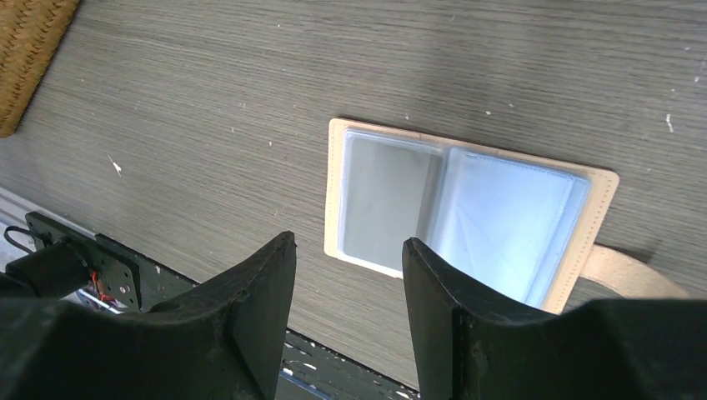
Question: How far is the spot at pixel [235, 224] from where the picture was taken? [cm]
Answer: roughly 31.1 cm

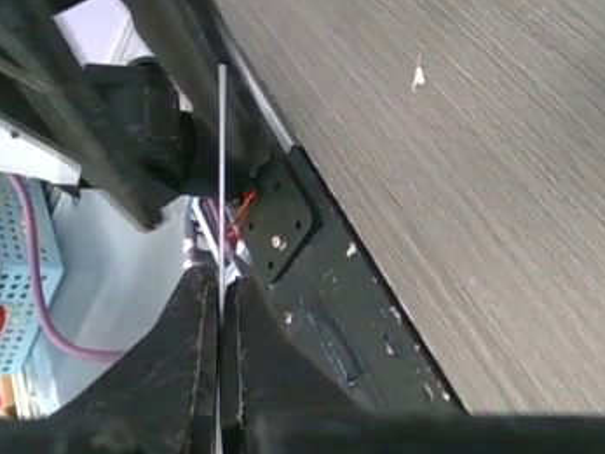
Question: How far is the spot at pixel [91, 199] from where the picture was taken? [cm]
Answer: roughly 85.0 cm

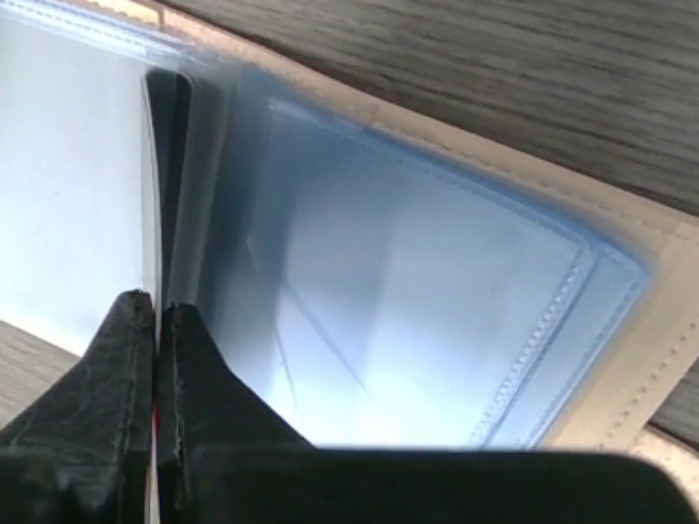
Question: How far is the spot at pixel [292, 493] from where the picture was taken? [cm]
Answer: roughly 3.4 cm

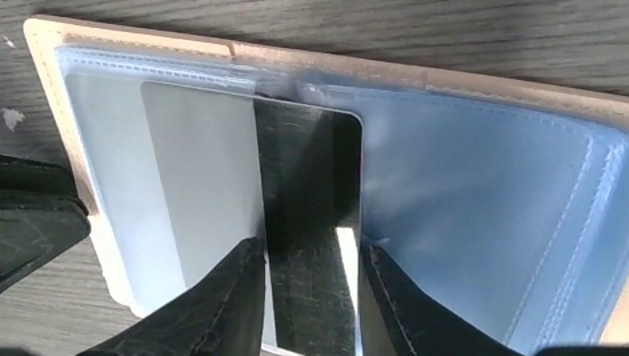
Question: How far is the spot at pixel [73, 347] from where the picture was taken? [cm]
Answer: roughly 24.9 cm

